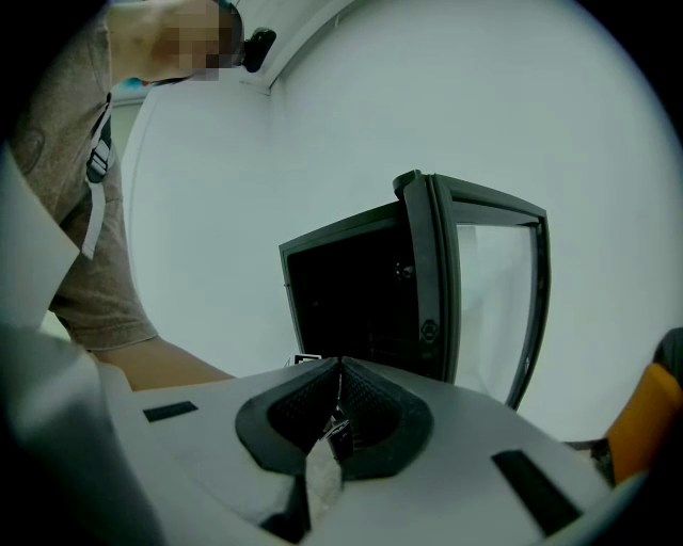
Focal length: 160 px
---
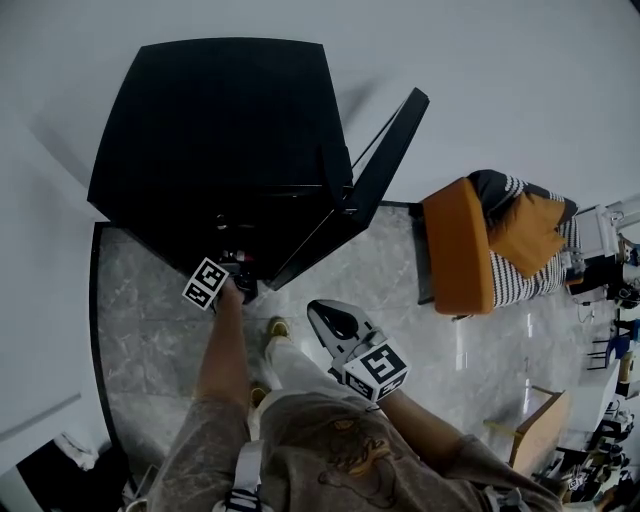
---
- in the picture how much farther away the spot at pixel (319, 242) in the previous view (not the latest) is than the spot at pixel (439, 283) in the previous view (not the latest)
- 16.9 cm
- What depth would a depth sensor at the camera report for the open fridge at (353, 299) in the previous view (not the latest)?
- 56.7 cm
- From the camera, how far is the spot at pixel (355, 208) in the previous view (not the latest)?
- 70.3 cm
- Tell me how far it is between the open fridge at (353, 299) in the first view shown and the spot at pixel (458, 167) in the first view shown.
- 57.9 cm
